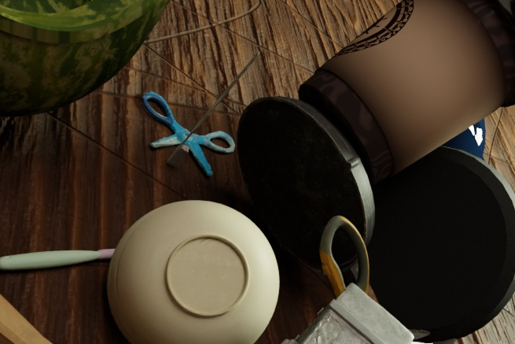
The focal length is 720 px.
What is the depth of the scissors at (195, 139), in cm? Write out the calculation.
Edges: (141, 98), (234, 150)
Real span parallel to the image plane ≈ 12.7 cm
Span in the image = √((234 - 141)² + (150 - 98)²) = 107 px
Distance = focal length · real span / span in the image = 720 · 12.7 / 107 = 85.5 cm
